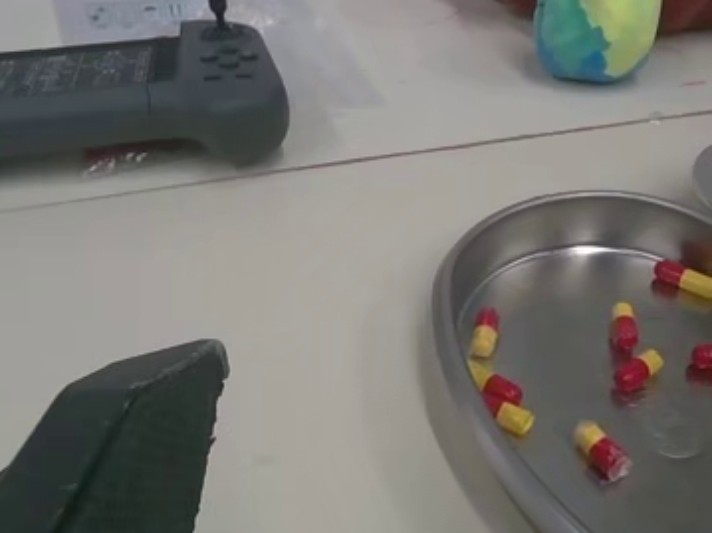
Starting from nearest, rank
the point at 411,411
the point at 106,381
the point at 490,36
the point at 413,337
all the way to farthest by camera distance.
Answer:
the point at 106,381
the point at 411,411
the point at 413,337
the point at 490,36

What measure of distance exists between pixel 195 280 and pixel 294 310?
0.138 feet

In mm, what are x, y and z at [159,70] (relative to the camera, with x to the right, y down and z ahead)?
(-84, -84, 349)

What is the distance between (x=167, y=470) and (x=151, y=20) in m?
0.38

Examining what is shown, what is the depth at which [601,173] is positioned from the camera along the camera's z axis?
0.33 m

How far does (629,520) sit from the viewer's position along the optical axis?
0.622 ft

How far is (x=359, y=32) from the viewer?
497 millimetres

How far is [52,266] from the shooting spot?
0.969 ft

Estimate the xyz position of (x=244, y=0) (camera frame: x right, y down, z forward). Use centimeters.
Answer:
(-5.7, -13.8, 41.9)

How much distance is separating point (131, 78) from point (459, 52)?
197 millimetres

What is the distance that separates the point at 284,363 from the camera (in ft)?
0.79

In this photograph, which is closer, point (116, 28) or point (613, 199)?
point (613, 199)

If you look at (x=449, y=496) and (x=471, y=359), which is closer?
(x=449, y=496)

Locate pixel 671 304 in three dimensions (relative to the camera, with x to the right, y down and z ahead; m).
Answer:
(0.109, 0.013, 0.260)

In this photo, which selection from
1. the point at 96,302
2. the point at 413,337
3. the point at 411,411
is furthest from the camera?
the point at 96,302

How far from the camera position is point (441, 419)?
0.720 ft

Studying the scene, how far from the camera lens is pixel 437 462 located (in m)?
0.21

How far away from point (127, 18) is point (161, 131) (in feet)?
0.36

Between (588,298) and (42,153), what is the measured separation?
0.23m

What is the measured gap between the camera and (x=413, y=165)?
13.74 inches

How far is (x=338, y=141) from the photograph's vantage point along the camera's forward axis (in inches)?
14.59

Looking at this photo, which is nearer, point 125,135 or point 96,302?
point 96,302

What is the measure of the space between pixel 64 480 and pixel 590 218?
0.25 m
